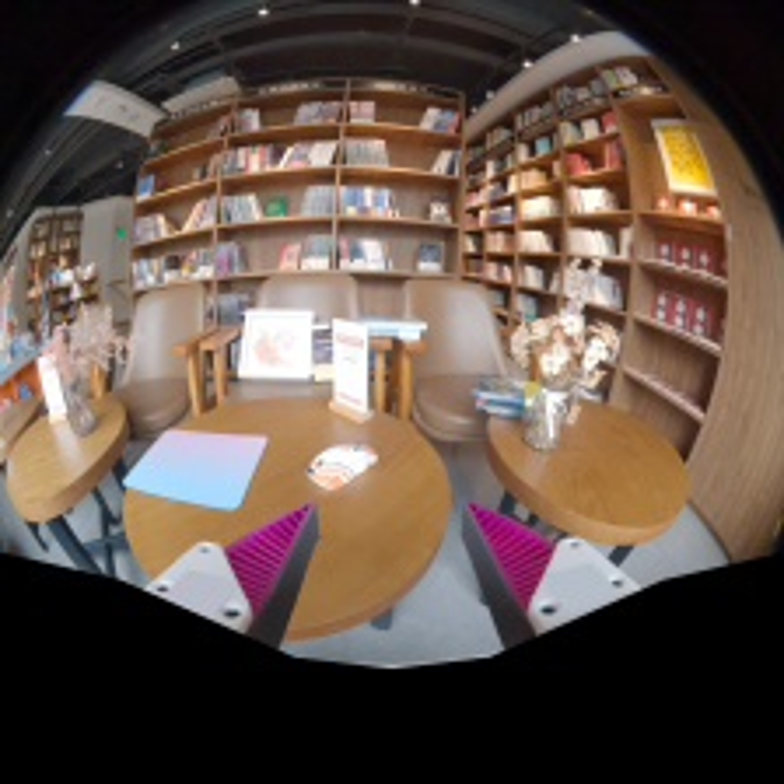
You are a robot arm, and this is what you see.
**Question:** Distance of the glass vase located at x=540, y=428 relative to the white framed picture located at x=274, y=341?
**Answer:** About 987 millimetres.

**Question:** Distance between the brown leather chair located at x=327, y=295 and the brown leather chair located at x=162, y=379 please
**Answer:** They're about 823 millimetres apart.

